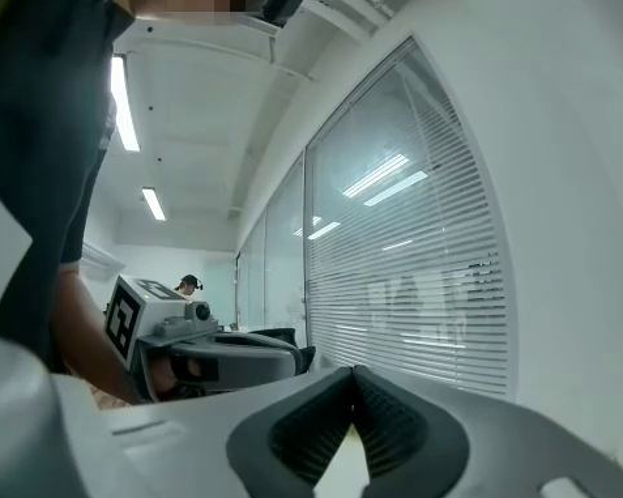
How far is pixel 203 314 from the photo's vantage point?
18.4 cm

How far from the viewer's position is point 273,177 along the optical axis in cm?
236.9

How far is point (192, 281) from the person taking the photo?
7.718 feet

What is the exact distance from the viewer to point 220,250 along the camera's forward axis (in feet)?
15.23

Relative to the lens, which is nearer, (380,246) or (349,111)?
(380,246)

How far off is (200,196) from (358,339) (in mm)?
4460

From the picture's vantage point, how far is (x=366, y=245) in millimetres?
847

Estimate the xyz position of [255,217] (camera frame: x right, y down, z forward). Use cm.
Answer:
(-85.6, -47.7, 303.2)

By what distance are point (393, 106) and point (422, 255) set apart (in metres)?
0.73

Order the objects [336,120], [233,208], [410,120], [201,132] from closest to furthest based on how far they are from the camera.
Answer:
1. [410,120]
2. [336,120]
3. [201,132]
4. [233,208]

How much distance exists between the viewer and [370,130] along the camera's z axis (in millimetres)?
919

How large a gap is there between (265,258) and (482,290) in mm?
2107

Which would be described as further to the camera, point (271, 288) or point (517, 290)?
point (271, 288)

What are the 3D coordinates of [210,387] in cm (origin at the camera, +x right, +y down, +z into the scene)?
(-7.8, 9.7, 12.1)

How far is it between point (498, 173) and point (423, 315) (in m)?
0.49

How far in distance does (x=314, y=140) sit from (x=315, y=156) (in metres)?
0.17

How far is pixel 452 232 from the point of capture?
50.5cm

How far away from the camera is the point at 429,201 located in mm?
591

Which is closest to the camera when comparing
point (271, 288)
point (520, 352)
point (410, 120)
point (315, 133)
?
point (520, 352)

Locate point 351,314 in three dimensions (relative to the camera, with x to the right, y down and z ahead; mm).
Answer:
(185, 308, 879)

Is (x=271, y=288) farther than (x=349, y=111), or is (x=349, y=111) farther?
(x=271, y=288)

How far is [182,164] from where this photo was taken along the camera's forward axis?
324.4 cm

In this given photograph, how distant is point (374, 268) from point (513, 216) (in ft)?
1.77
